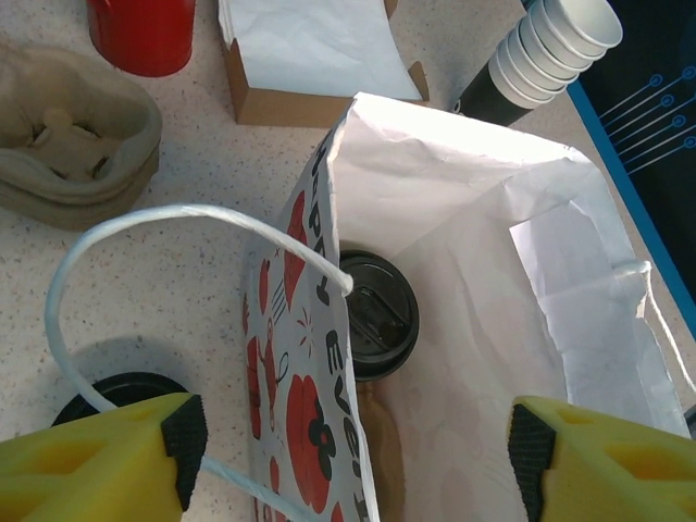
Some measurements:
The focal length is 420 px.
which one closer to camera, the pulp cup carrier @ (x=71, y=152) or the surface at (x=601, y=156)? The pulp cup carrier @ (x=71, y=152)
